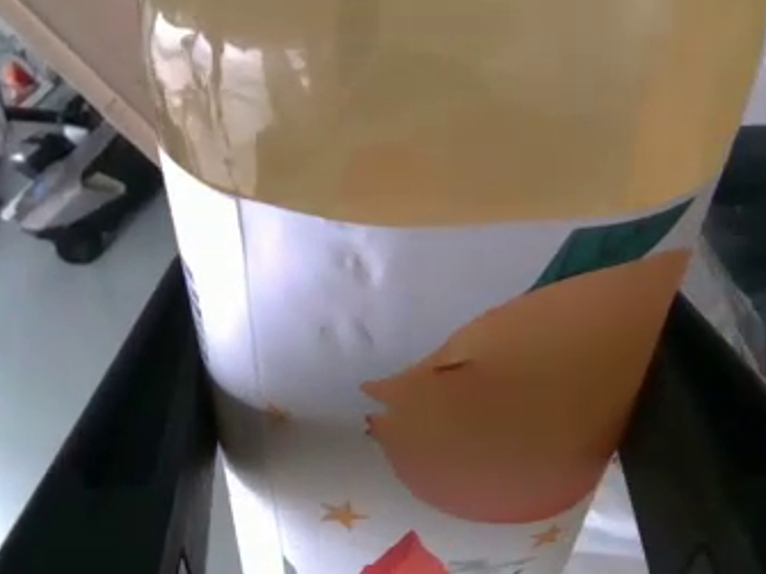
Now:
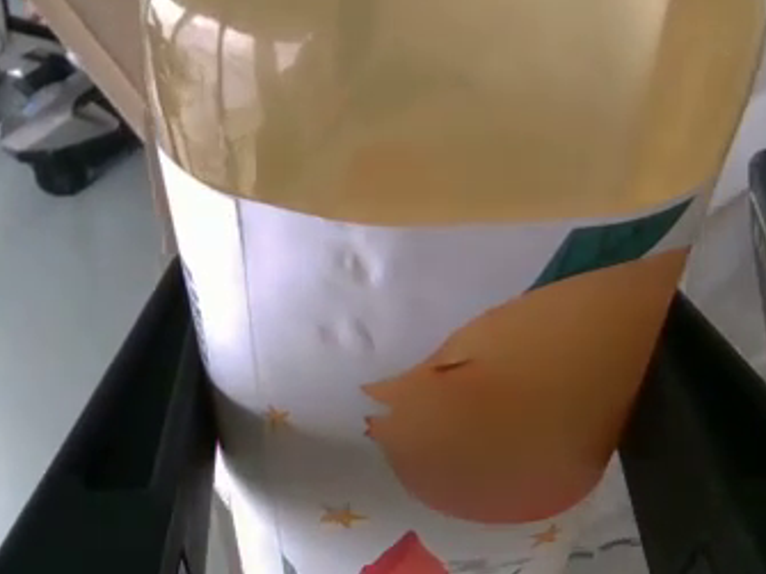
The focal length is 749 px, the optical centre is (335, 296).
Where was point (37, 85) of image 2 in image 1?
[40, 166]
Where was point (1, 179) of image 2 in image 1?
[20, 258]
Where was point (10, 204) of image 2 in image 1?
[33, 281]
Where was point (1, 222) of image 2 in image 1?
[27, 299]
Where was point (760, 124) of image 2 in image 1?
hidden
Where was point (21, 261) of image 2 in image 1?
[56, 331]
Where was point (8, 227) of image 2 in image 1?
[35, 302]
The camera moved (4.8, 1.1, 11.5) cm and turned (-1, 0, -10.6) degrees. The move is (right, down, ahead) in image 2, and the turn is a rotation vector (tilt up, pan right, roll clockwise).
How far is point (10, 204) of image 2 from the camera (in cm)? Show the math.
Match in image 1: (33, 281)
Lens distortion: small
With the camera's turn undone = (33, 281) rotated by (1, 0, 10.6) degrees = (42, 213)
Parallax in x = 42 - 10 = 32 px
Pixels from centre = 42 - 335 = -293 px
Depth = (focal length * move right - pixels from centre * move ahead) / parallax = (749 * 4.8 - (-293) * 11.5) / 32 = (3595.2 - (-3369.5)) / 32 = 6964.7 / 32 = 217.6 cm
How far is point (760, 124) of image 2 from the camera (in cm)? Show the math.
Match in image 1: hidden, so can't triangulate
Depth by eye ~ 27.1 cm
